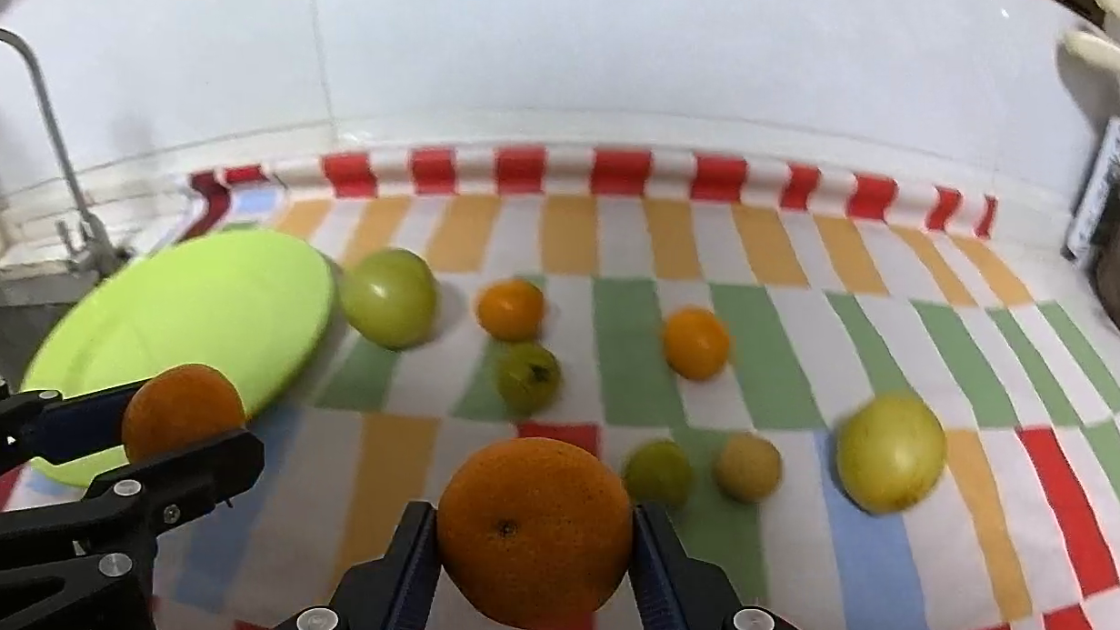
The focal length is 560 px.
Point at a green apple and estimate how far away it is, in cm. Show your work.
Position in the image: (386, 295)
Endpoints: (388, 248), (388, 348)
Size in pixels = 348 − 248 = 100 px
True size ≈ 5.0 cm
Depth = focal length × true size / size in pixels = 560 × 5.0 / 100 = 28.0 cm
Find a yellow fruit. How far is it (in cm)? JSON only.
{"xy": [891, 443], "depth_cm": 18.3}
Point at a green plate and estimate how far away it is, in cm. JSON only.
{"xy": [240, 303], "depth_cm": 31.2}
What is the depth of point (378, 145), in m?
0.405
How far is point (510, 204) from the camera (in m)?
0.402
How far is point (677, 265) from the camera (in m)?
0.337
